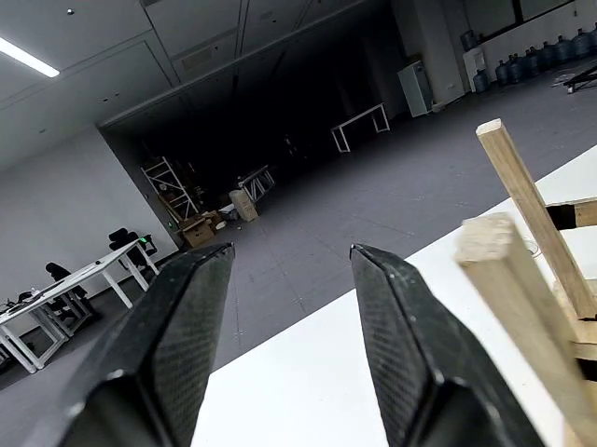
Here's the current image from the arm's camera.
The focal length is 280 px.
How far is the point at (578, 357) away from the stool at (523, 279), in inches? Around 2.9 in, point to point.
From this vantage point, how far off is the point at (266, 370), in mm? 462 mm from the camera.
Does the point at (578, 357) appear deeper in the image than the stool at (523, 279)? yep
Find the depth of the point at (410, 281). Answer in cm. Estimated at 6.9 cm.
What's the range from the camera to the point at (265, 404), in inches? It's roughly 15.9 in from the lens.
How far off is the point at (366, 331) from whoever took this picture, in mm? Roughly 86 mm from the viewpoint.
